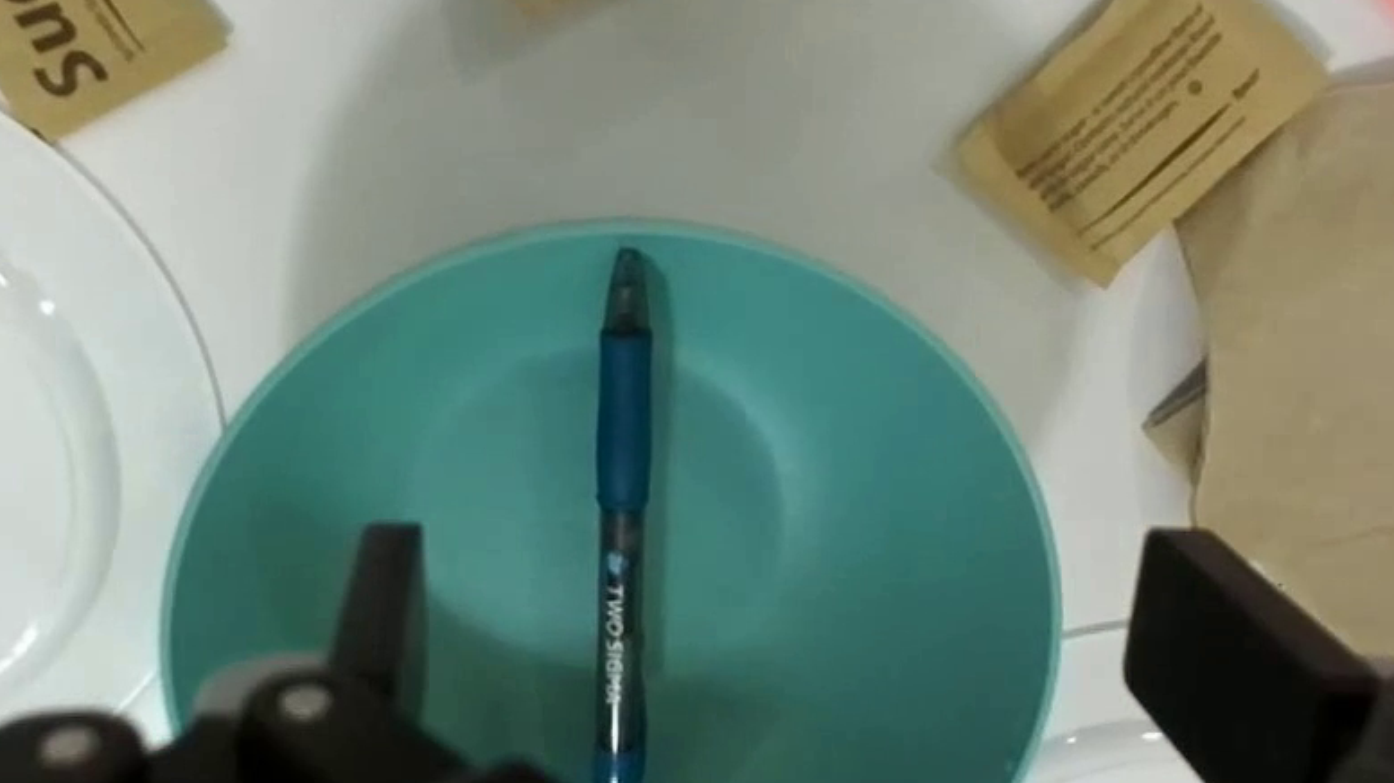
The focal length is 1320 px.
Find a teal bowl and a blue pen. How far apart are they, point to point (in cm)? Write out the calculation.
Teal bowl: at (846, 534), depth ~ 30.1 cm
Blue pen: at (624, 390), depth ~ 27.7 cm
Gap in the image plane ~ 6.2 cm
Depth gap = 30.1 - 27.7 = 2.4 cm
Distance = sqrt(gap in the image plane**2 + depth gap**2) = sqrt(6.2**2 + 2.4**2) = 6.6 cm
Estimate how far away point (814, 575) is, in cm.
31.0
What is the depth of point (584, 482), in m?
0.305
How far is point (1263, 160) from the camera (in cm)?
28.6
